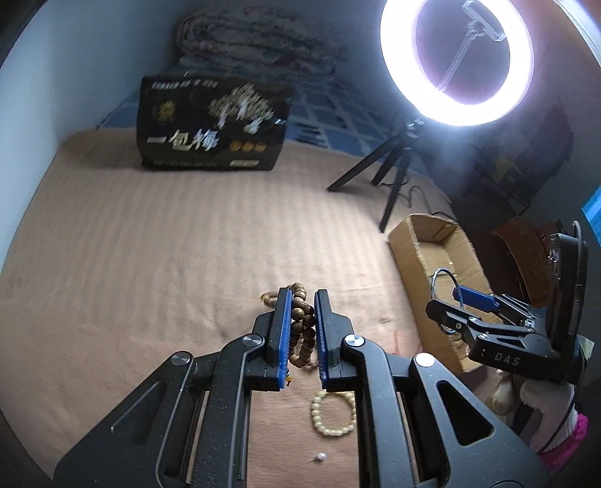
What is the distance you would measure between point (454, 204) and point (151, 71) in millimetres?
1853

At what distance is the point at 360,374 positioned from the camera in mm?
61

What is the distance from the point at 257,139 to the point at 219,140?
0.191 feet

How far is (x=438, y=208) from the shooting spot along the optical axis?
20.70 inches

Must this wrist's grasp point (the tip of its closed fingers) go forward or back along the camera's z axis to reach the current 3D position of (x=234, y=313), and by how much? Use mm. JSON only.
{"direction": "forward", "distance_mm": 104}

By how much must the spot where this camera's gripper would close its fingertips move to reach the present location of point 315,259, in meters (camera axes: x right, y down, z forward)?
(0.021, -0.004, 0.182)

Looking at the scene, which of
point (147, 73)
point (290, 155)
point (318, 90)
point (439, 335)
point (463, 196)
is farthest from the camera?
point (463, 196)

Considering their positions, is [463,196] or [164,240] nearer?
[164,240]

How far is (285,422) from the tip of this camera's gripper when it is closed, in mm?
160

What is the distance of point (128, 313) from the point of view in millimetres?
187

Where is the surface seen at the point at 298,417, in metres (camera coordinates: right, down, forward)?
(-0.002, 0.186, 0.183)

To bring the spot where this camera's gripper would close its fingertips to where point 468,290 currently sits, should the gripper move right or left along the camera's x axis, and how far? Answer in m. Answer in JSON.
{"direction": "right", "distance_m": 0.187}

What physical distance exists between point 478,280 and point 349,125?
592 millimetres

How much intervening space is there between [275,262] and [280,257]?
0.010 meters

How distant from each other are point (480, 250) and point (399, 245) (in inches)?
49.50

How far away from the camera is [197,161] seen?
32.3cm

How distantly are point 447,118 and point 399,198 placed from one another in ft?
0.768

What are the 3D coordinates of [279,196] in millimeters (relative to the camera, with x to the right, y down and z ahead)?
(-34, -64, 363)

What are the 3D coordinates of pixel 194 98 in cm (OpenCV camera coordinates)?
(-15.0, -19.4, 25.7)

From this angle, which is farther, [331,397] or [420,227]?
[420,227]

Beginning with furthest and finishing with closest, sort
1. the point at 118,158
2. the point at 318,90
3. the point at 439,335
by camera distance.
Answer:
the point at 318,90 → the point at 118,158 → the point at 439,335

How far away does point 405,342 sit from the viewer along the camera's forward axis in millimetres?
272

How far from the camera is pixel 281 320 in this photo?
3.44 inches

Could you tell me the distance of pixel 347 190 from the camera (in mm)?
432

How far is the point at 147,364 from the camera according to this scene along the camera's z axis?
0.166 metres

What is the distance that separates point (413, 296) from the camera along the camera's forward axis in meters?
0.305

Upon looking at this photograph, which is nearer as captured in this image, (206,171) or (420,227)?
(206,171)
